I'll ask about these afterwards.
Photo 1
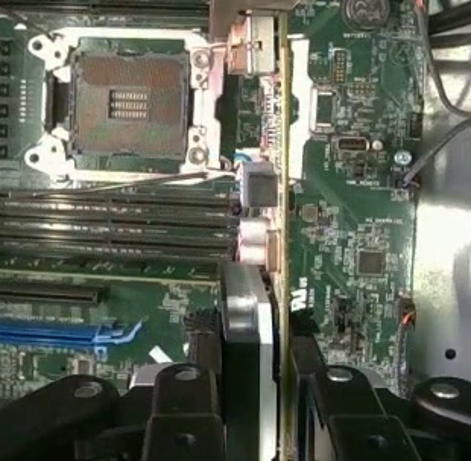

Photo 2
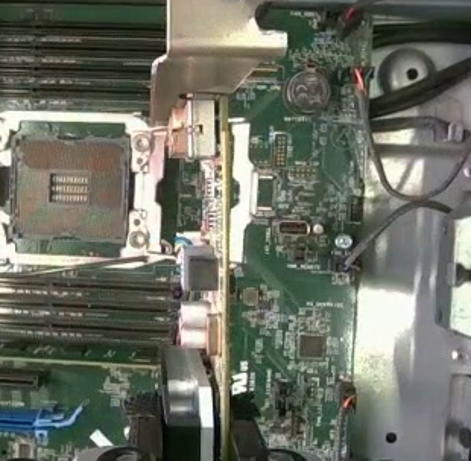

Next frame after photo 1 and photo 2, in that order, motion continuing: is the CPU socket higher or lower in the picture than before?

lower

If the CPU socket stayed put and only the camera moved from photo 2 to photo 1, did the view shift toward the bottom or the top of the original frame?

the bottom

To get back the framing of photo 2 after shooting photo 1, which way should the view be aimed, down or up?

up

